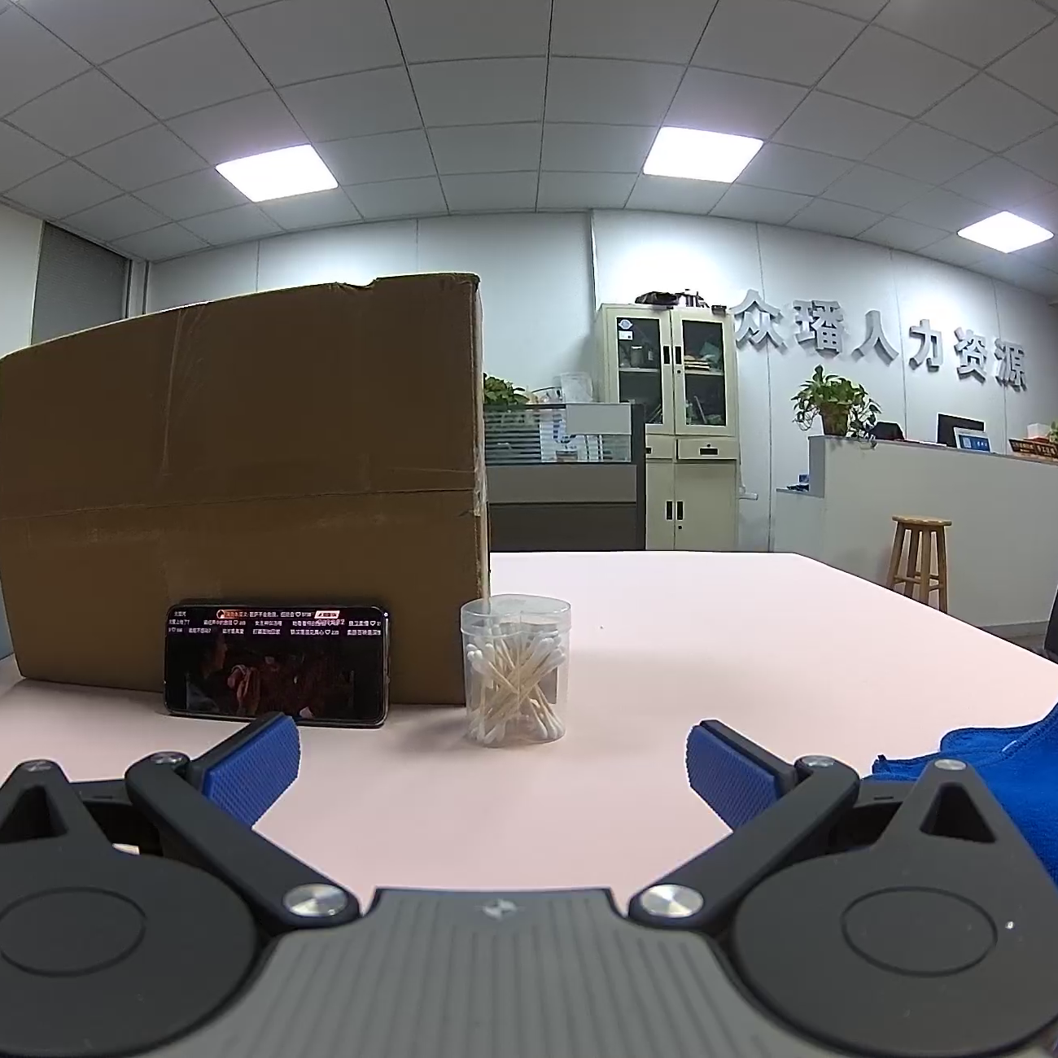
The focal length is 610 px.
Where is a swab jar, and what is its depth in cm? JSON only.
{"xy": [516, 670], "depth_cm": 36.0}
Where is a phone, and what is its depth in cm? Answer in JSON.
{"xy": [276, 664], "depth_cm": 38.7}
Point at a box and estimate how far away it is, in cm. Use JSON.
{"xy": [242, 505], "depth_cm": 39.5}
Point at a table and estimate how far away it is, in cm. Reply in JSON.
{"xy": [697, 636], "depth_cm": 55.4}
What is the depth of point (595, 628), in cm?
59.6
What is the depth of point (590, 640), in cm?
55.5
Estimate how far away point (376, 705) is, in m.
0.38
